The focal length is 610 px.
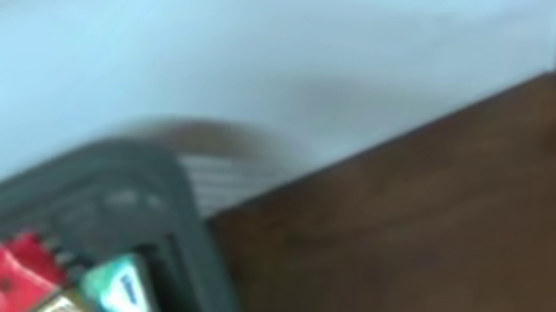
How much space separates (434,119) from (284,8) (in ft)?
0.982

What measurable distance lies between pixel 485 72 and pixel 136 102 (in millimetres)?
412

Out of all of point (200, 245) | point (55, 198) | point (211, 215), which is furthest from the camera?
point (211, 215)

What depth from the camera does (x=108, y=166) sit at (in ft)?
1.497

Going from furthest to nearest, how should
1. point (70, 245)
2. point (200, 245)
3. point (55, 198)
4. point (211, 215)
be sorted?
point (211, 215)
point (70, 245)
point (55, 198)
point (200, 245)

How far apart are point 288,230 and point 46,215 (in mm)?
307

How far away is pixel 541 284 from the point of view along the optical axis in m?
0.615

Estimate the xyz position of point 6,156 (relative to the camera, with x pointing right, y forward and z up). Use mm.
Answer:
(-247, 559, 0)

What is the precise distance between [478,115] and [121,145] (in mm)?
467

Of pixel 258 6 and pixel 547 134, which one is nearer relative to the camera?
pixel 258 6

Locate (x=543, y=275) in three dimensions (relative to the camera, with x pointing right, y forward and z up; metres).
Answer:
(0.266, 0.620, -0.118)

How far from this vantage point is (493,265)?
0.637 metres

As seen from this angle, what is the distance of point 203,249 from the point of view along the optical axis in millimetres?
389

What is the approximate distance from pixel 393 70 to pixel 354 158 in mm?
136

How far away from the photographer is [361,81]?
25.72 inches

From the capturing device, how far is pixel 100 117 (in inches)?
22.15

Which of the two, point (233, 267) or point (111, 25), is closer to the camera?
point (111, 25)

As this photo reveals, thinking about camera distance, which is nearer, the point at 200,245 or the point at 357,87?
the point at 200,245

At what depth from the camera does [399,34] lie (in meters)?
0.617

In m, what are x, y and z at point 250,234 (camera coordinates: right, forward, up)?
(-0.031, 0.716, -0.088)

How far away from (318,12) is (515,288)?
1.103 feet

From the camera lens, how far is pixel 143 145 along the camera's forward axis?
455mm

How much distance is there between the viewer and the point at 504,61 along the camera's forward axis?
0.715 metres
